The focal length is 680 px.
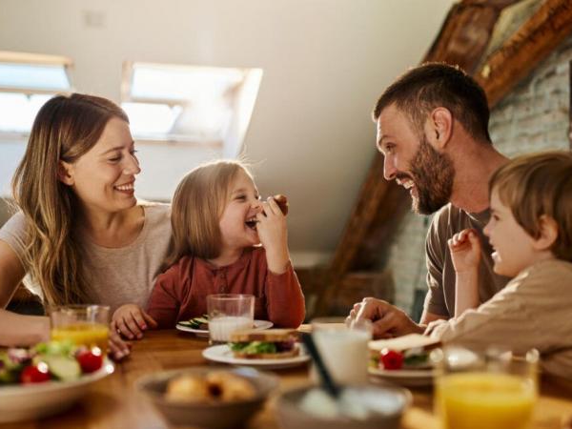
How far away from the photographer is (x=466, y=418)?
0.88 meters

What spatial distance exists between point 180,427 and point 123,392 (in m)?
0.29

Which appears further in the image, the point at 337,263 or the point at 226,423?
the point at 337,263

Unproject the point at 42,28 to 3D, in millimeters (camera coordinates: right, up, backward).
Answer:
(-1321, 1011, -3717)

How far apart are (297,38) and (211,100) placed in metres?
1.05

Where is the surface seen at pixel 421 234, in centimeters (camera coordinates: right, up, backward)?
(104, -16, -524)

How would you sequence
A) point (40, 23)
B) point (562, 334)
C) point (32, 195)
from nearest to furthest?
1. point (562, 334)
2. point (32, 195)
3. point (40, 23)

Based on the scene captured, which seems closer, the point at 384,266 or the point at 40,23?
the point at 40,23

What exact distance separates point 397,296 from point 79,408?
4711mm

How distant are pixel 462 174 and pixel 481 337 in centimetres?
104

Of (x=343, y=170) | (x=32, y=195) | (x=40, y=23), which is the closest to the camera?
(x=32, y=195)

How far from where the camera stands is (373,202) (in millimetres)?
5193

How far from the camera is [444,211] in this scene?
243cm

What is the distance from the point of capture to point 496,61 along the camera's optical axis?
4.27m

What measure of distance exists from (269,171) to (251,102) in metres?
0.65

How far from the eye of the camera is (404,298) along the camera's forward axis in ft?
18.2

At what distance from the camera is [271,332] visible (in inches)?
59.9

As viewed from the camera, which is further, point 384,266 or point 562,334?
point 384,266

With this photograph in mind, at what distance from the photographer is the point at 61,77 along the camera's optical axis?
4.47 metres

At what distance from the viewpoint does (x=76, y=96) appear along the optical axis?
2.35 m

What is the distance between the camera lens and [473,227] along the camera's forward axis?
2305 mm

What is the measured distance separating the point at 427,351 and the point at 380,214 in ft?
12.6

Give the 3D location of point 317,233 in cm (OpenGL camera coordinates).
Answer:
(26, -15, -564)
